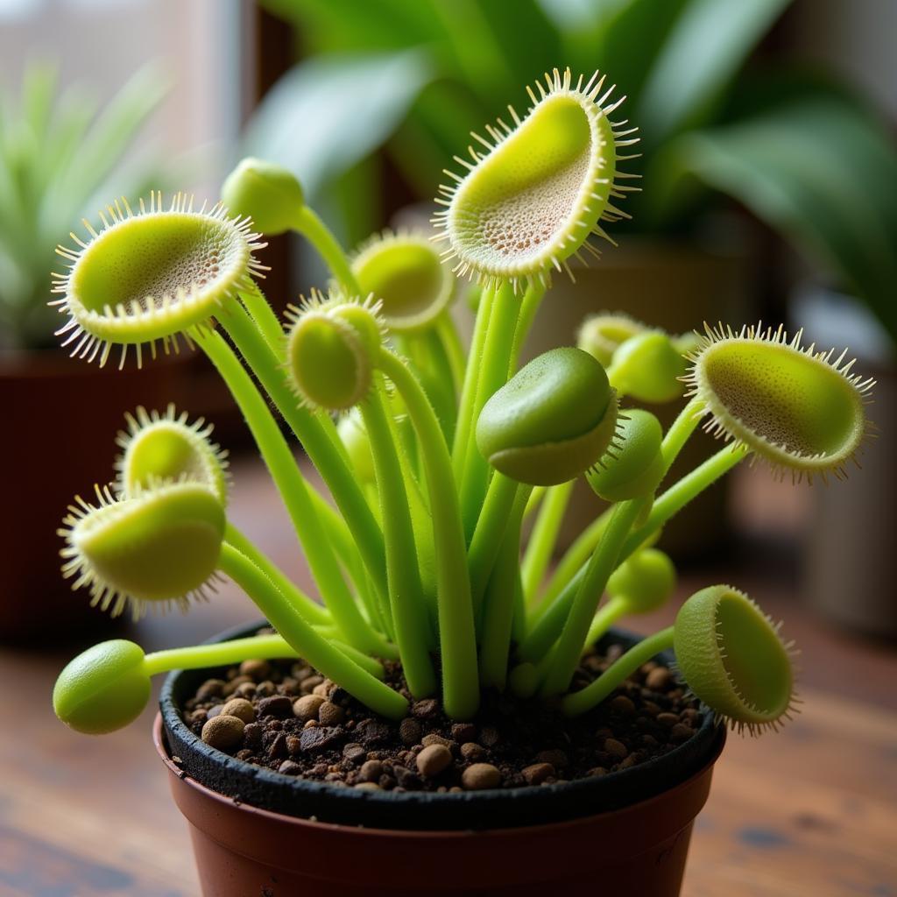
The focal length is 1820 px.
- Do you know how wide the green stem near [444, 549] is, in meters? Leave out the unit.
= 0.005
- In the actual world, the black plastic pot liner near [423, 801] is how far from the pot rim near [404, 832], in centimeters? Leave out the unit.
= 0.6
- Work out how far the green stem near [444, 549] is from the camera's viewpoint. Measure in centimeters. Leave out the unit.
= 31.1
